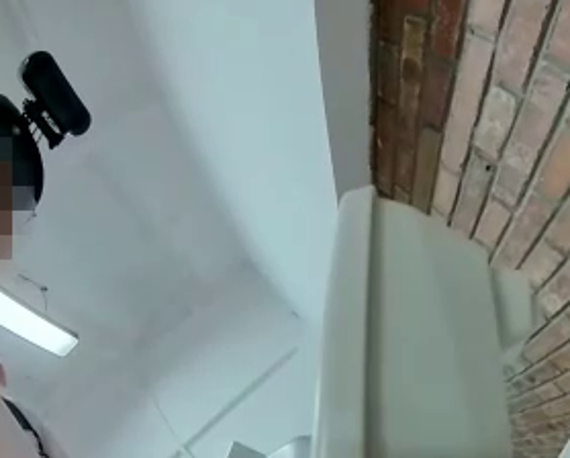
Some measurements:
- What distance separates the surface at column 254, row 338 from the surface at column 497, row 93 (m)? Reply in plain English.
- Somewhere around 2.54 m.
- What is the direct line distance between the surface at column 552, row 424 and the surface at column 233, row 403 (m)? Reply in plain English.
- approx 2.24 m
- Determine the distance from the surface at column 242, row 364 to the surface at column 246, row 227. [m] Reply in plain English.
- Roughly 1.18 m.
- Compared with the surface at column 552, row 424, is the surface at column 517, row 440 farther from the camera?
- yes
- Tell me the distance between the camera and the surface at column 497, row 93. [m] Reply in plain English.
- I'd say 0.35 m.
